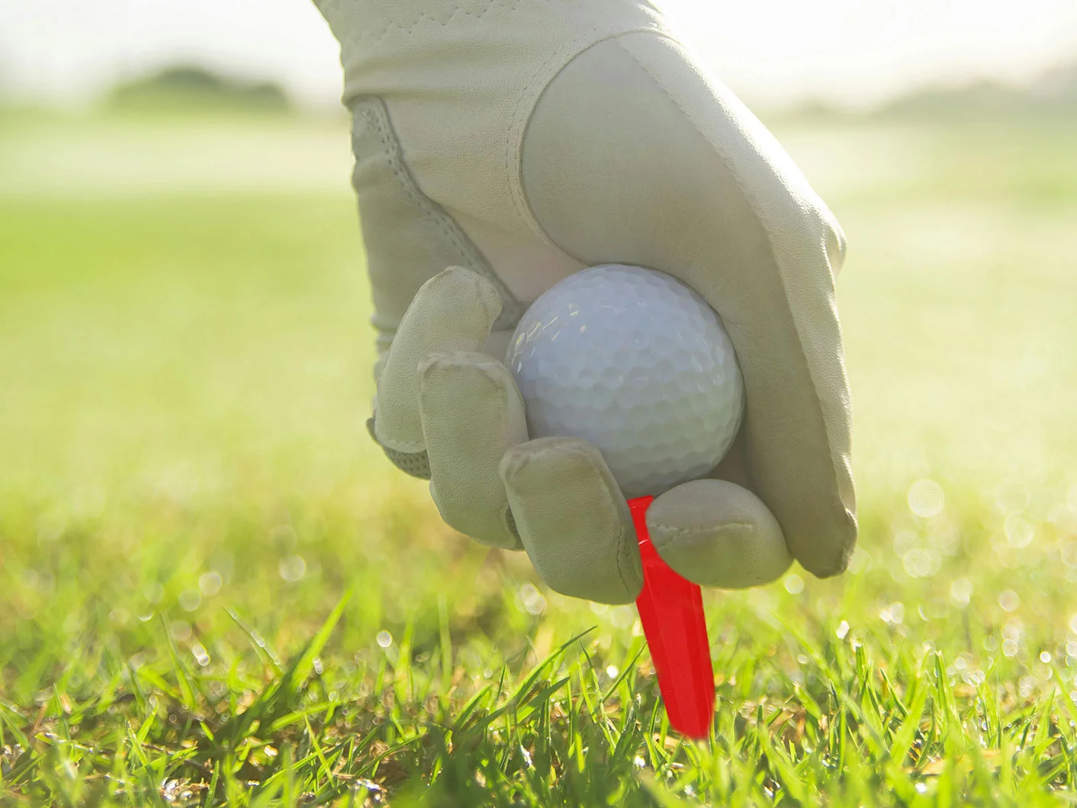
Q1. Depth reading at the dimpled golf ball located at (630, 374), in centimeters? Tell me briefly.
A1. About 28.7 cm from the camera.

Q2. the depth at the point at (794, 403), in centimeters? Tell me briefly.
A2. Its depth is about 29.2 cm.

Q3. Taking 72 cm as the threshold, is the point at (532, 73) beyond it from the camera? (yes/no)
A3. No

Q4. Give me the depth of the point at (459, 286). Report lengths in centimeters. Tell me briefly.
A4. It's 28.4 cm away.

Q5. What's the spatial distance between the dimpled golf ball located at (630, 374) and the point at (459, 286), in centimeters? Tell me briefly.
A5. Looks like 3.3 cm.

